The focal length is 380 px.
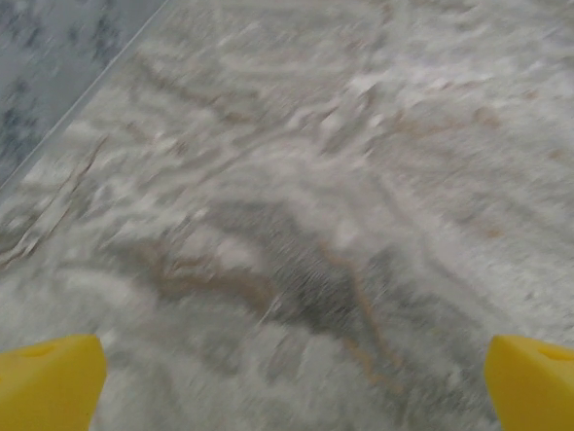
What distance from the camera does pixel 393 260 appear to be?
0.171 metres

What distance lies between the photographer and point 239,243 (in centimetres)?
18.1

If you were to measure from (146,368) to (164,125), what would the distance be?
5.38 inches

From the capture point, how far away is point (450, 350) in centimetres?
14.9

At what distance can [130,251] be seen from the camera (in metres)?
0.183

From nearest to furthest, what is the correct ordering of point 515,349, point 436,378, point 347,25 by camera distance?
point 515,349
point 436,378
point 347,25

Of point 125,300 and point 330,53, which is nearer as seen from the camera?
point 125,300

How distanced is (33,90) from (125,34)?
0.361ft

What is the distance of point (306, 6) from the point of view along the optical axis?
0.282 metres

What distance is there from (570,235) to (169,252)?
0.606 ft

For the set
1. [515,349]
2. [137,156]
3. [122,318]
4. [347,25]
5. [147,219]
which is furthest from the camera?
[347,25]

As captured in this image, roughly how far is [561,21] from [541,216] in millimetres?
163

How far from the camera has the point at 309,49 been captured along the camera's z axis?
0.835ft

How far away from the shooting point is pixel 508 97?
21.9 cm

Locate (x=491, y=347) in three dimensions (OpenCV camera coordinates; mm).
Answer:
(49, 32, 90)

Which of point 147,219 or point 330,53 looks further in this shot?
point 330,53

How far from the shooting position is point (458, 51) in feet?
0.798

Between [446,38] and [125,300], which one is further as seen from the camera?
[446,38]

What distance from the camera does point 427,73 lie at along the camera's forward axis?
0.234 metres

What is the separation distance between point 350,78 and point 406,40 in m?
0.053

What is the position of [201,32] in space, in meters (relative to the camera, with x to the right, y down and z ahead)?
(-0.062, -0.132, 0.273)

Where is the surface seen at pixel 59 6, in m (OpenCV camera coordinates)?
(-0.169, -0.156, 0.280)
